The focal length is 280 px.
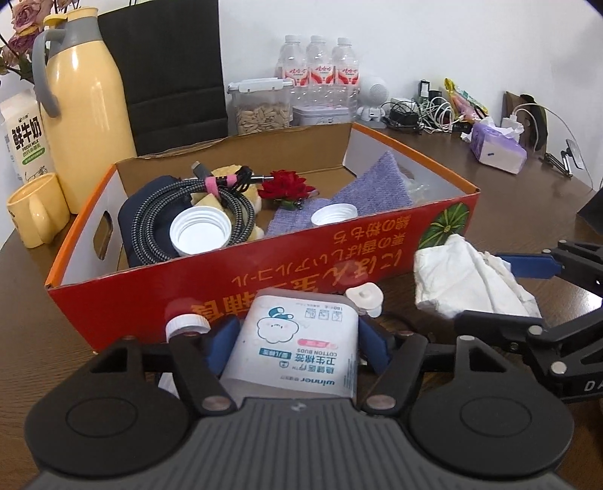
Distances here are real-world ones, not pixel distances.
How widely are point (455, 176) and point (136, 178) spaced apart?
0.354 metres

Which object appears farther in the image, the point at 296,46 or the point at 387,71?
the point at 387,71

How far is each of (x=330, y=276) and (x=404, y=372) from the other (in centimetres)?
11.8

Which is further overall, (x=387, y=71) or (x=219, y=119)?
(x=387, y=71)

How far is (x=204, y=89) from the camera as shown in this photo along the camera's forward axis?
0.416 metres

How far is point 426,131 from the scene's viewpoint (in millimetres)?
641

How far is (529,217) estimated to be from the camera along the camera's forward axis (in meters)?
0.312

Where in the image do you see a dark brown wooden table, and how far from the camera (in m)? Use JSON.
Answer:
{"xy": [470, 162], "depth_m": 0.473}

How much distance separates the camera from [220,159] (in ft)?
1.085

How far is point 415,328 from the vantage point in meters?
0.183

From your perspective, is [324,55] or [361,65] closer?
[324,55]

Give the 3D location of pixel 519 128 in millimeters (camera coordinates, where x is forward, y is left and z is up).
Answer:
(522, -584, 327)

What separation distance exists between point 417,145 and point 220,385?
1.985ft

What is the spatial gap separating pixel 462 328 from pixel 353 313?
64 mm

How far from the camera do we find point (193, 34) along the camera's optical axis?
347 mm

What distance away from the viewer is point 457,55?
62.6 cm

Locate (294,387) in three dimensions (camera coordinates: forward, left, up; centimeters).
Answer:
(10.9, 0.2, -5.7)

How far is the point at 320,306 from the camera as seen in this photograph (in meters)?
0.147
